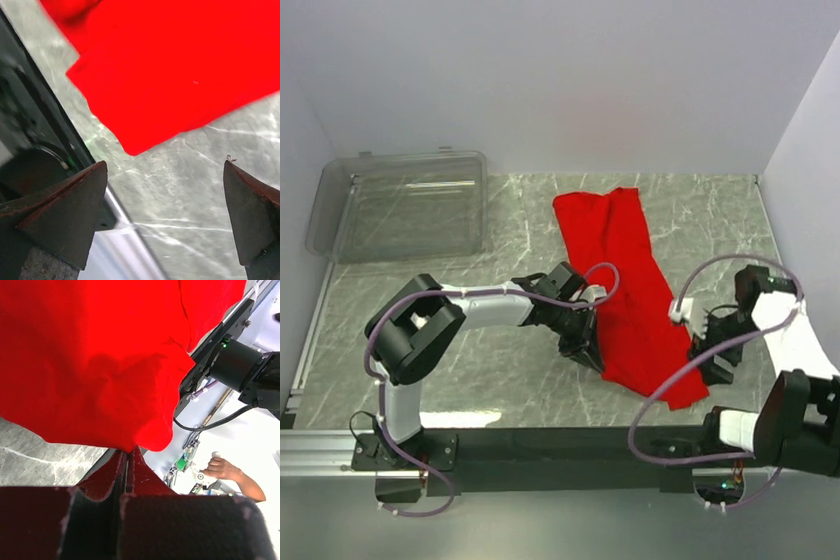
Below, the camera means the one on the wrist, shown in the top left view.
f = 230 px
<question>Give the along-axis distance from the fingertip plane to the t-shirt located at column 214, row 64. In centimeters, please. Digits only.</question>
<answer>6</answer>
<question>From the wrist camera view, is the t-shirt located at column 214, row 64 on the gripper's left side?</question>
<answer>No.</answer>
